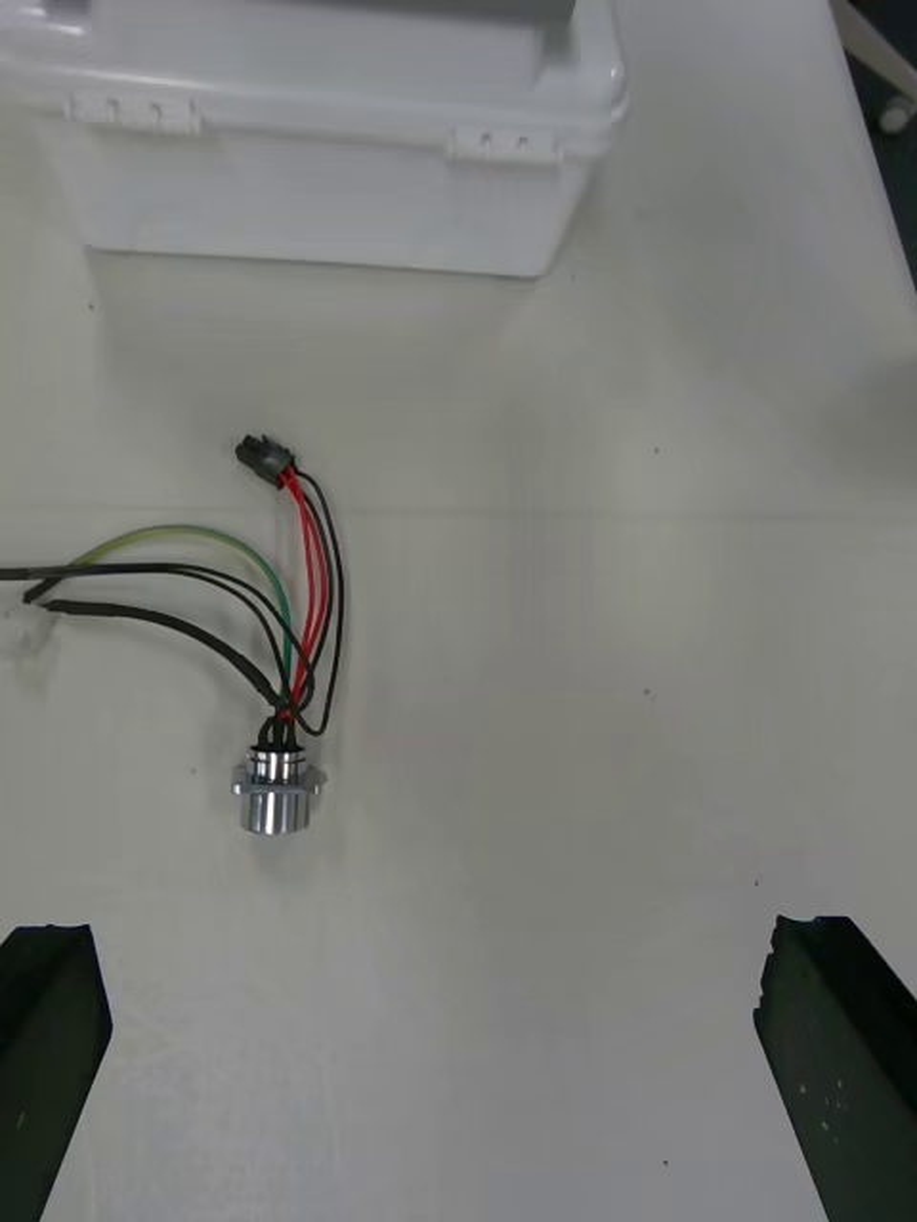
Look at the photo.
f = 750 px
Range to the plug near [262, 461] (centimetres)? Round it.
33 centimetres.

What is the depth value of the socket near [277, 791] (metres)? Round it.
0.28 metres.

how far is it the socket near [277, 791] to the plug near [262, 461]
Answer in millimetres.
144 millimetres.

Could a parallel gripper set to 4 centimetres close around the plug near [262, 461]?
Yes.

